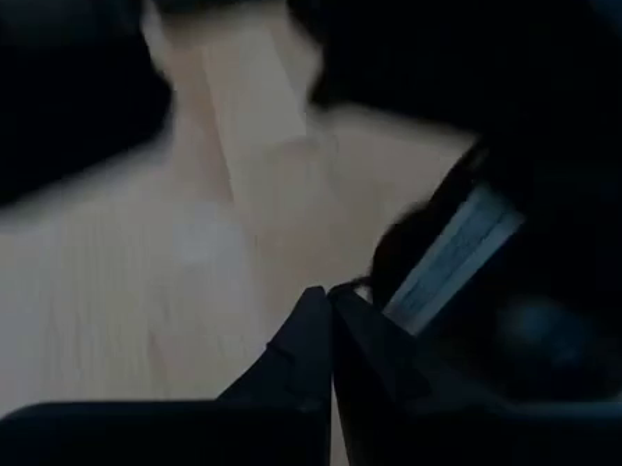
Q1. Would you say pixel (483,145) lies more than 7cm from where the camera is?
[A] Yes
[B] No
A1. A

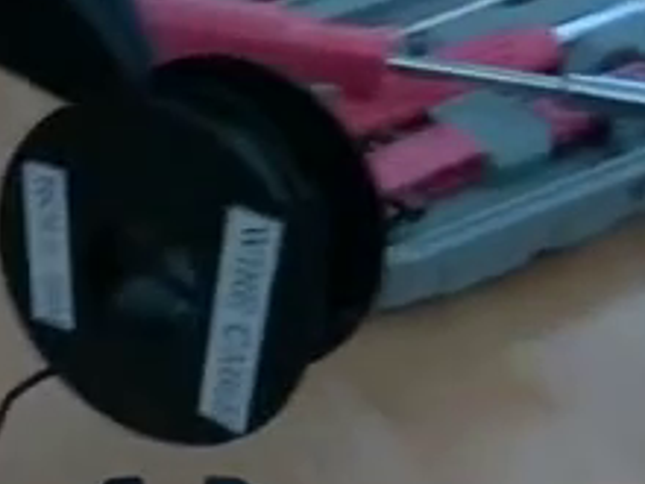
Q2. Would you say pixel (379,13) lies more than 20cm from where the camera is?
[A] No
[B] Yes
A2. B

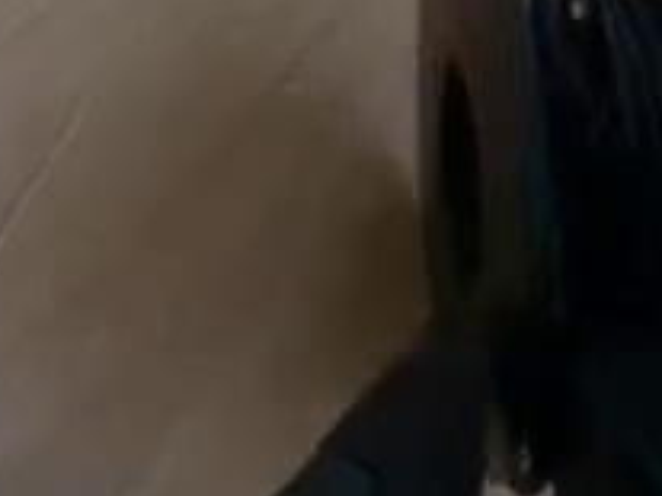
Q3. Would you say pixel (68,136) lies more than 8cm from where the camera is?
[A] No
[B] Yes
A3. B

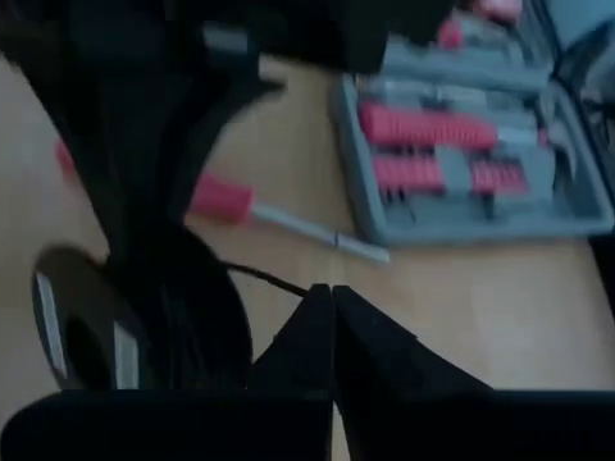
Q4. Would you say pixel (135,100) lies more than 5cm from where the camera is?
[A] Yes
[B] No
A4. A

